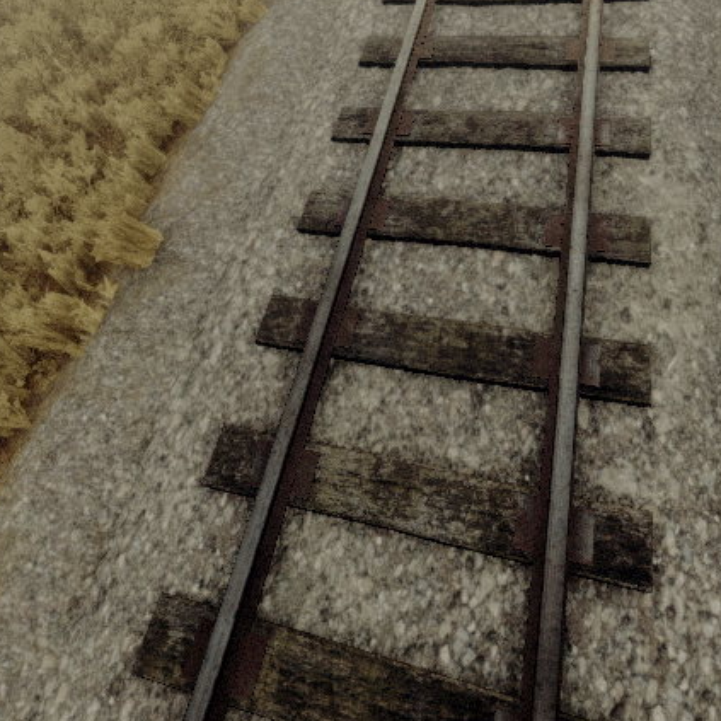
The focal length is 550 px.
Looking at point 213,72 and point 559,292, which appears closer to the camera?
point 559,292

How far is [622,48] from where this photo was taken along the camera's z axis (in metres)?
4.45

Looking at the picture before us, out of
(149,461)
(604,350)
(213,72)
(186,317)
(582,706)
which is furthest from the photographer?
(213,72)

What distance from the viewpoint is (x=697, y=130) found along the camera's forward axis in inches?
161

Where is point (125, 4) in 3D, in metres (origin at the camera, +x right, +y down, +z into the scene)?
(-2.99, -4.54, 6.58)

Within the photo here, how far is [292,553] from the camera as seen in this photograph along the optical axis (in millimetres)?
3176

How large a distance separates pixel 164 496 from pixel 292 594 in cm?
101

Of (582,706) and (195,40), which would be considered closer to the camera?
(582,706)

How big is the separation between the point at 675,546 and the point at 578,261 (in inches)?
66.3

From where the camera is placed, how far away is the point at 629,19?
4.66 m

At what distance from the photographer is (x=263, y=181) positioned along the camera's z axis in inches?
184

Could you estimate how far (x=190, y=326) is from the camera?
4.14 m

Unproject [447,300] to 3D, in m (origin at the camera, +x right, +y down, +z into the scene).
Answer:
(0.60, -0.42, 3.72)

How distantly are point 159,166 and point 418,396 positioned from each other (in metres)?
4.06

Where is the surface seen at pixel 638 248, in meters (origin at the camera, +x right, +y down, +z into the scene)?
(1.86, -0.76, 3.61)

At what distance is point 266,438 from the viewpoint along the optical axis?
11.2 feet

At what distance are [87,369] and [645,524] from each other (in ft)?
12.6

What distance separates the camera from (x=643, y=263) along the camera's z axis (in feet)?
11.7

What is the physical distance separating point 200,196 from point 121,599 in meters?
3.18

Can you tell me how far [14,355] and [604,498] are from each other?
473cm

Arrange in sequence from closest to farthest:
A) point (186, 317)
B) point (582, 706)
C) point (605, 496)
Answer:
point (582, 706)
point (605, 496)
point (186, 317)

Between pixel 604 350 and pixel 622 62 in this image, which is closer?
pixel 604 350

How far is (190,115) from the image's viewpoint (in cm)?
546
